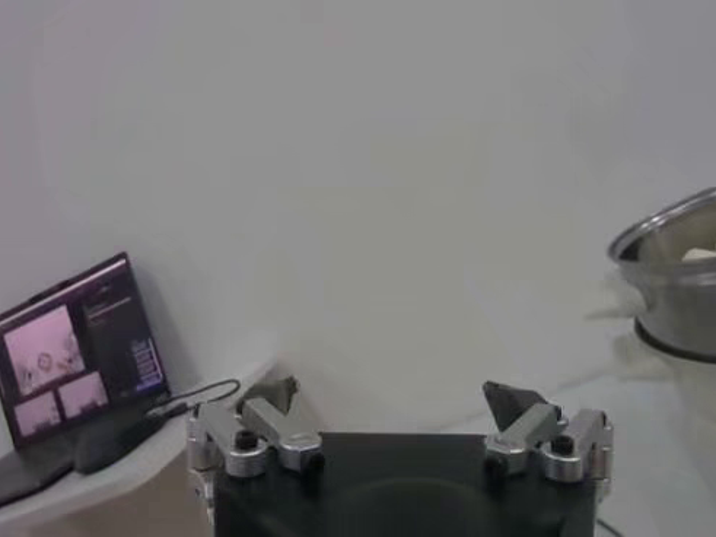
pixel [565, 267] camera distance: 66.5 cm
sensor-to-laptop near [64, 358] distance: 85.6 cm
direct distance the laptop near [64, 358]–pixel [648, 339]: 89.7 cm
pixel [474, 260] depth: 69.4 cm
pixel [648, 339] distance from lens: 37.8 cm
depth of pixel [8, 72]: 83.0 cm
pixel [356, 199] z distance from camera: 72.2 cm
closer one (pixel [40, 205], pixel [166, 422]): pixel [166, 422]
